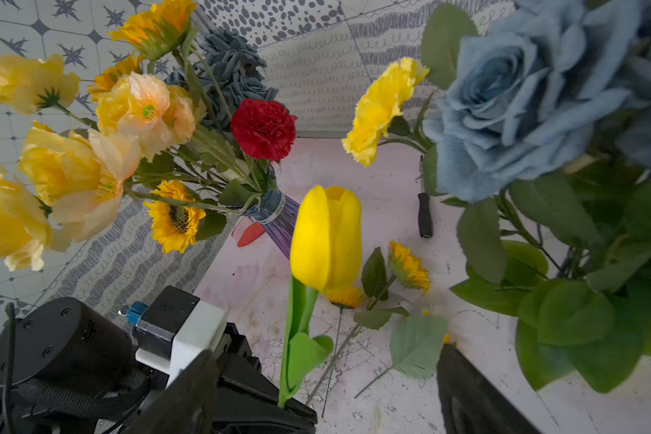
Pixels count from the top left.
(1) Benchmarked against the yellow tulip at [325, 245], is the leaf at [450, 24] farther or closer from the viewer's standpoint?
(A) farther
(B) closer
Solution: (A) farther
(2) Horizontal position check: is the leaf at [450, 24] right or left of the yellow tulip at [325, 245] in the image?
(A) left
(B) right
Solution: (B) right
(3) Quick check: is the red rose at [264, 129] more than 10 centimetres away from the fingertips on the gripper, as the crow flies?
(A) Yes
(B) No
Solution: (A) Yes
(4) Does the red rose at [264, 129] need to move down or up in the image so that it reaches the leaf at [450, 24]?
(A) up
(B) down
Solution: (A) up
